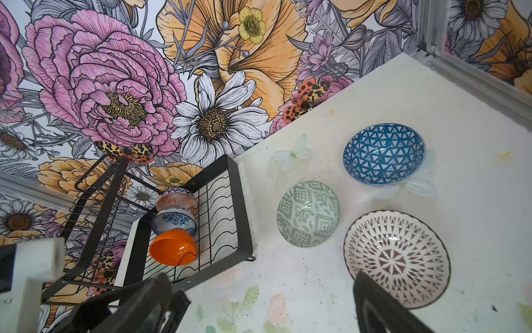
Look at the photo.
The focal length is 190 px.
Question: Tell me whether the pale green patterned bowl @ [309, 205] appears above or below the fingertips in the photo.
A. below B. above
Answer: B

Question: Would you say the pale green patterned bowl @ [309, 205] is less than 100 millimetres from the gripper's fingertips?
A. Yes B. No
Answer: B

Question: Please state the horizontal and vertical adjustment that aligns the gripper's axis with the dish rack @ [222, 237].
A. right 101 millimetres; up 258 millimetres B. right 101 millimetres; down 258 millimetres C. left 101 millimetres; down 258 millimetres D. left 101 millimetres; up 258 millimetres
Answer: C

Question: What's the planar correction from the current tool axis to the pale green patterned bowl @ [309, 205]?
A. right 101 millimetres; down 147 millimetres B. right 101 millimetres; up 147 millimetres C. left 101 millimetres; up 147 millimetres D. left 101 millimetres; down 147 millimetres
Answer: A

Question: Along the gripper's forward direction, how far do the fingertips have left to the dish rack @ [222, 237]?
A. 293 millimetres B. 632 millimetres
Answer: A

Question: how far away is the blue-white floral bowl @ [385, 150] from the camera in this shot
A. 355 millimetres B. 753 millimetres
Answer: A

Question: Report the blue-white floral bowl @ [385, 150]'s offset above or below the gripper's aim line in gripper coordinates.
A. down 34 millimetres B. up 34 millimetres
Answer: A

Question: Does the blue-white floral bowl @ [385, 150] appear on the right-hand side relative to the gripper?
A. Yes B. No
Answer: A

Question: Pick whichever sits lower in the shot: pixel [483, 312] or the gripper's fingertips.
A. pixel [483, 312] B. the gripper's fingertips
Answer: A

